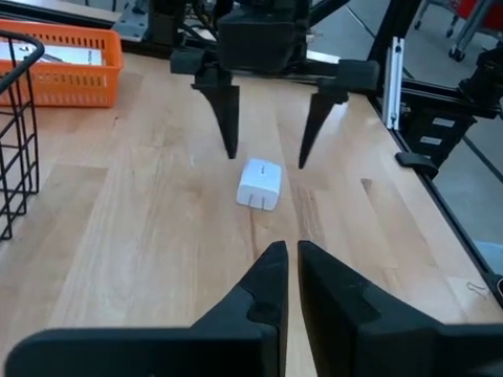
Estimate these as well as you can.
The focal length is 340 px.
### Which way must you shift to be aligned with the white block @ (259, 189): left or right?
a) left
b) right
a)

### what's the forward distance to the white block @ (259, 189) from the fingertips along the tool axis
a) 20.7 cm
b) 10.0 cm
a)

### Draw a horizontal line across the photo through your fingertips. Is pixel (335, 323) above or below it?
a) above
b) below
b)

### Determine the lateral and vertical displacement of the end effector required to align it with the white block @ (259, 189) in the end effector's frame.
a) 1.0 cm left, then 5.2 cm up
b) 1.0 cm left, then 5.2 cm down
b)

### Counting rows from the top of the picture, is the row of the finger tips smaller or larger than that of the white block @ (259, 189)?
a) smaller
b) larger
b)

